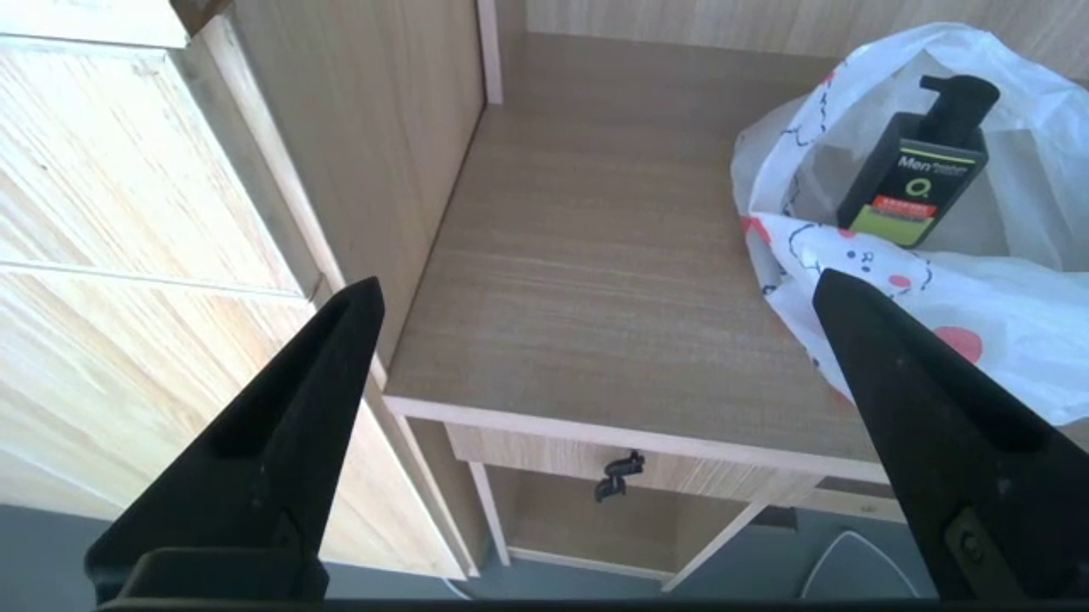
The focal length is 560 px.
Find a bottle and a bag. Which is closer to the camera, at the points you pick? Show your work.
Bottle: pixel (921, 162), depth ≈ 39.0 cm
Bag: pixel (1021, 323), depth ≈ 30.7 cm
Comparison: 30.7 < 39.0
Answer: bag
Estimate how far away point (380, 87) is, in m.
0.313
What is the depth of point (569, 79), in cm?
58.3
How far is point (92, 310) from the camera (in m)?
0.326
